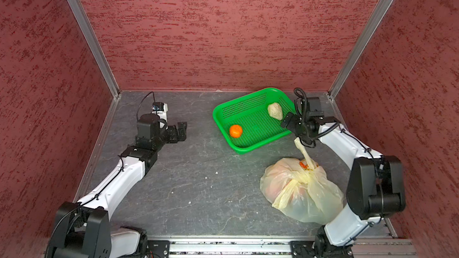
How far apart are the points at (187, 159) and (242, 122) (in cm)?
32.1
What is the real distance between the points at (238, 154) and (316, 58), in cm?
60.8
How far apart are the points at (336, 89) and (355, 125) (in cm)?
24.1
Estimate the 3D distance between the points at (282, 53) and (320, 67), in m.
0.24
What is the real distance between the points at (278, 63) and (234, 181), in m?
0.61
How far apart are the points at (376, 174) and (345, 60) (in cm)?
81.2
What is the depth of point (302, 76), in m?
1.20
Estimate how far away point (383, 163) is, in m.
0.50
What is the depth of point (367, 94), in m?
1.01
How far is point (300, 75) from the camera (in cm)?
119.2
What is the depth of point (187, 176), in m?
0.93
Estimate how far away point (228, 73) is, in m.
1.17
